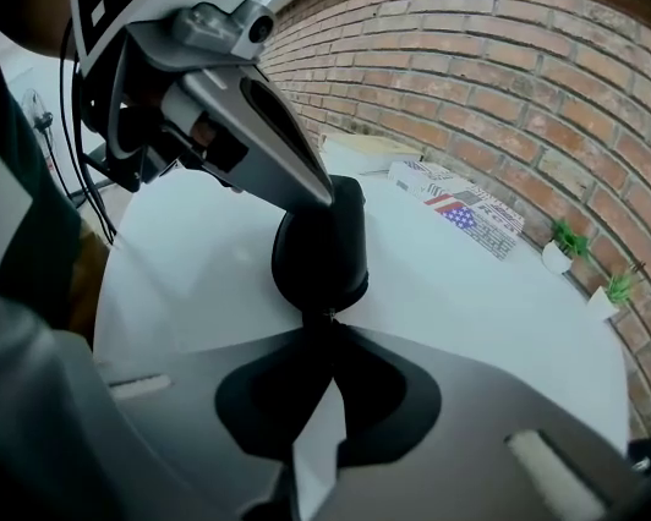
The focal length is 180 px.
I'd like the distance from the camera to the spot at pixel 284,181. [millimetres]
87
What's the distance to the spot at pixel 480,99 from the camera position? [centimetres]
22.3
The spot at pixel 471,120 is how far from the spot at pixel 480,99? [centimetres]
5.1
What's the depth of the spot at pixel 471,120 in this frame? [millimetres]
261
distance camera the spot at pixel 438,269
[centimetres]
18.4
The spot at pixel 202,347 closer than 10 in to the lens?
Yes.
